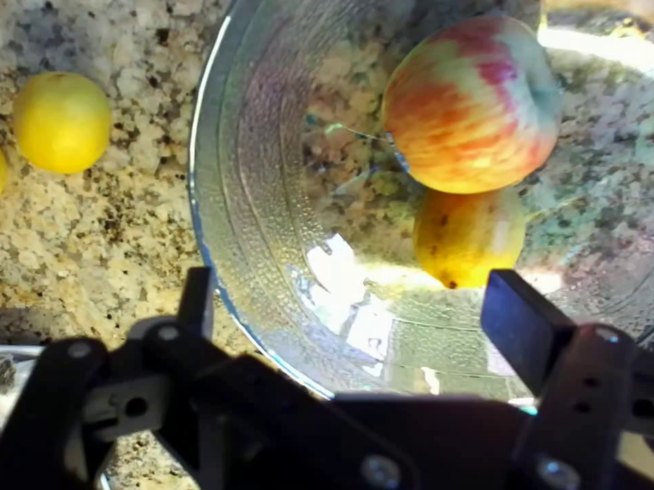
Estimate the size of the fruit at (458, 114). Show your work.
True size ≈ 7.5 cm
Endpoints: (396, 143), (551, 73)
Size in pixels = √((551 - 396)² + (143 - 73)²) = 170 px
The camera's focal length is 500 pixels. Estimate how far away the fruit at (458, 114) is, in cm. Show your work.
Depth = focal length · true size / size in pixels = 500 · 7.5 / 170 = 22.1 cm
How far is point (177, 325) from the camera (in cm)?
11.9
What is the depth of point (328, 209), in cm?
33.7
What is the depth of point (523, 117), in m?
0.210
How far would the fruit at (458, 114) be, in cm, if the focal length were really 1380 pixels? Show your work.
Depth = focal length · true size / size in pixels = 1380 · 7.5 / 170 = 60.9 cm
